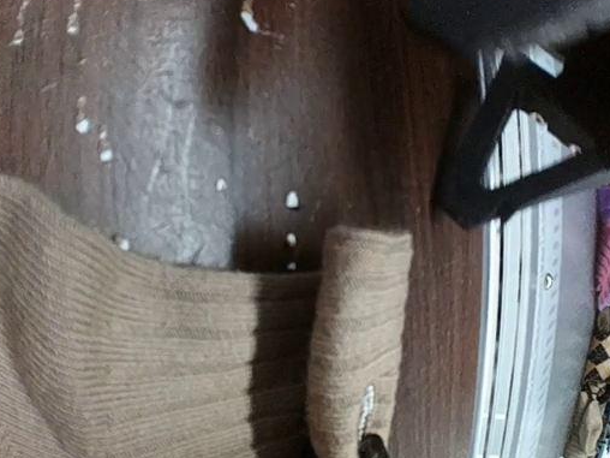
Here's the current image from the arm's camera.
So how far away from us is pixel (199, 435) in this picture?
1. 4 centimetres
2. 7 centimetres
3. 14 centimetres
4. 2 centimetres
=> 2.
How far into the scene is pixel (501, 390), counting from the camera?
1. 18 centimetres
2. 12 centimetres
=> 1.
how far between pixel (51, 366) and pixel (530, 434)
1. 57 centimetres
2. 30 centimetres
=> 2.
Along the viewing direction, how far away is pixel (184, 244)?
1. 10 centimetres
2. 7 centimetres
=> 2.
Camera distance of pixel (530, 434)?
1. 23 centimetres
2. 43 centimetres
=> 1.
Would you say pixel (269, 208) or pixel (51, 366) is farther from the camera?
1. pixel (269, 208)
2. pixel (51, 366)
=> 1.
what's the real distance pixel (202, 239) to pixel (501, 390)
1. 19 centimetres
2. 9 centimetres
=> 1.
